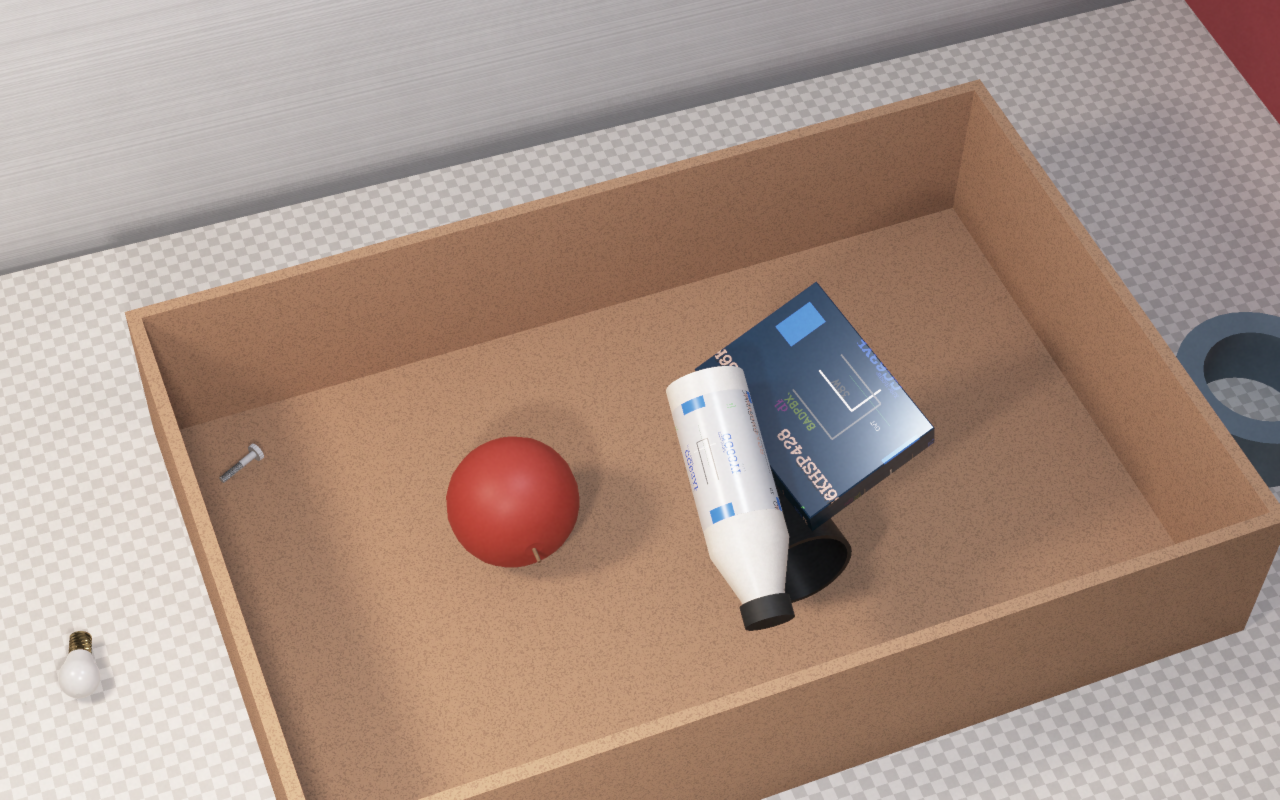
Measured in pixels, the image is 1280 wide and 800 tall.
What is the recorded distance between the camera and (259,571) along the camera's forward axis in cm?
141.9

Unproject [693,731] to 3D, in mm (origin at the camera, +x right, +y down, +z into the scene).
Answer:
(29, 183, 1231)

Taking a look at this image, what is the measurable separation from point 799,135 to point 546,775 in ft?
1.678

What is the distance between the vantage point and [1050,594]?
1279 millimetres

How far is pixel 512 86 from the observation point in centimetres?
163.2

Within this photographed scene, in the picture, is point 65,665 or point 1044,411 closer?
point 65,665

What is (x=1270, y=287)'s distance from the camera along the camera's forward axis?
1591mm

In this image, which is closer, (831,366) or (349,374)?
(831,366)

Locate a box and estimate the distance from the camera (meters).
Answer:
(824, 405), 1.353 meters

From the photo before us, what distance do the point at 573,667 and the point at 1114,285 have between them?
16.59 inches

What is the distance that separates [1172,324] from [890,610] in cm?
32.5

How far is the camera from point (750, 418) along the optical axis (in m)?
1.318

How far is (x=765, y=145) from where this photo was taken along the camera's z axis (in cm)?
150.1

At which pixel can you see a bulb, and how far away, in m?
(79, 667), 1.347 m

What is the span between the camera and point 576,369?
1.528 m

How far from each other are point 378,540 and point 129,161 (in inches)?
13.37

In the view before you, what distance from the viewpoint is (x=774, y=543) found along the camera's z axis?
1292 mm

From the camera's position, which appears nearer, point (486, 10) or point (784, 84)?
point (486, 10)

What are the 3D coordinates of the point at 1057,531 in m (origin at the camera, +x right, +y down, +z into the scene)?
(0.271, 0.085, 1.450)
